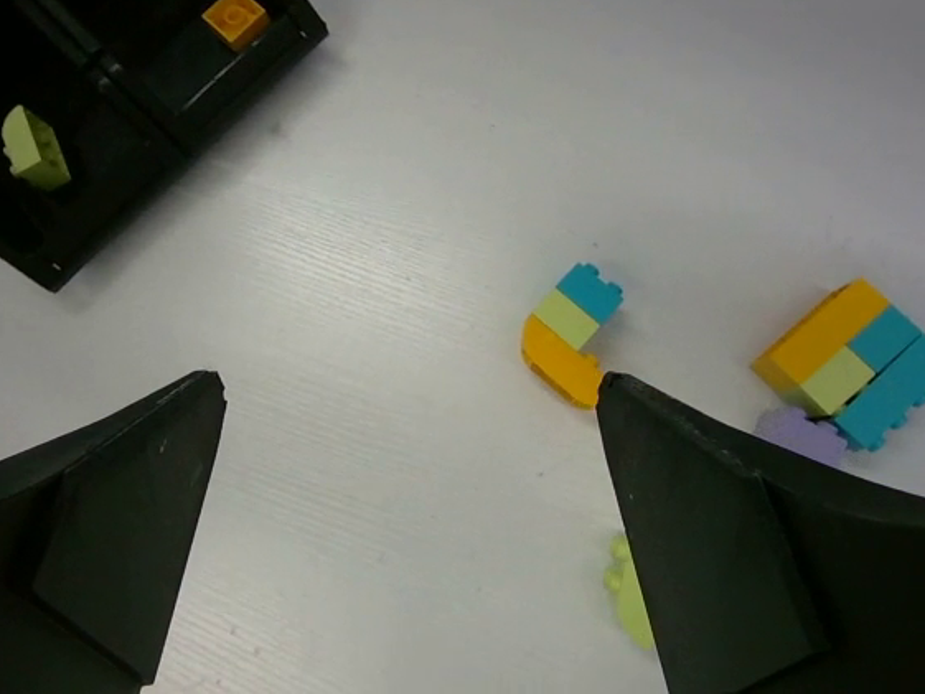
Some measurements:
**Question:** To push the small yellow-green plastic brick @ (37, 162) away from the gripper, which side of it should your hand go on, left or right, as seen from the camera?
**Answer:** right

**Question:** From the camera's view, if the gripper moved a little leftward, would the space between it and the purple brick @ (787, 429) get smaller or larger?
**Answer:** larger

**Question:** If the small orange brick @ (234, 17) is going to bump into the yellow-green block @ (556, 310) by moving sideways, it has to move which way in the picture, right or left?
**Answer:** right

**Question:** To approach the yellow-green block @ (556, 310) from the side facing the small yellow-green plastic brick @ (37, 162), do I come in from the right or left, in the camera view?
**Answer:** left

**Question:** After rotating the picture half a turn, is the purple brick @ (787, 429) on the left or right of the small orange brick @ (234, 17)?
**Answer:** left

